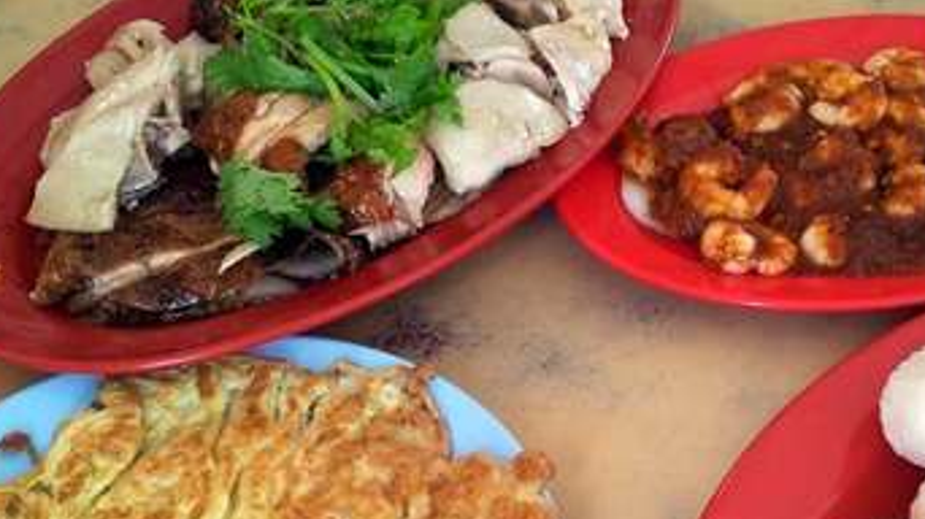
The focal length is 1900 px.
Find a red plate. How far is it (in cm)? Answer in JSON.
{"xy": [14, 128], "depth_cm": 66.3}
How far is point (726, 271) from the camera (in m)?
0.605
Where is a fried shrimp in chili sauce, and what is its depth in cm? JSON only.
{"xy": [866, 160], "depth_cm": 63.4}
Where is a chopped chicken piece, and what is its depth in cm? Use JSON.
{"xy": [120, 128], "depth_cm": 62.1}
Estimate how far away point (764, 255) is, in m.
0.603
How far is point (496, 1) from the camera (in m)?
0.675
